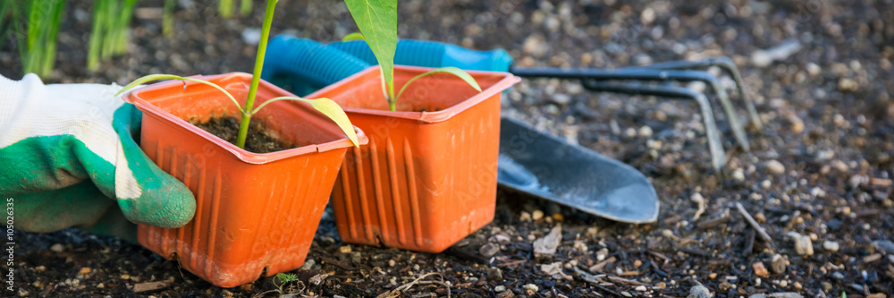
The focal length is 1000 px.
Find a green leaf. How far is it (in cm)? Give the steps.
Pixel: (179, 78)
Edges: (118, 90), (235, 98)
Span in the image = √((235 − 118)² + (98 − 90)²) = 117 px
Actual span ≈ 4.6 cm
Depth = focal length × actual span / span in the image = 1000 × 4.6 / 117 = 39.3 cm
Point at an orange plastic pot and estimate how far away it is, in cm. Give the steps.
Pixel: (240, 179)
Edges: (177, 82), (295, 267)
Span in the image = √((295 − 177)² + (267 − 82)²) = 219 px
Actual span ≈ 9.2 cm
Depth = focal length × actual span / span in the image = 1000 × 9.2 / 219 = 42.0 cm
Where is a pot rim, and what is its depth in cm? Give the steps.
Pixel: (223, 143)
Edges: (122, 95), (366, 143)
Span in the image = √((366 − 122)² + (143 − 95)²) = 249 px
Actual span ≈ 10.0 cm
Depth = focal length × actual span / span in the image = 1000 × 10.0 / 249 = 40.2 cm
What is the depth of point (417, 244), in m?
0.482
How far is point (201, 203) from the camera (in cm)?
41.7
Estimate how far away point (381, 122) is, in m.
0.437
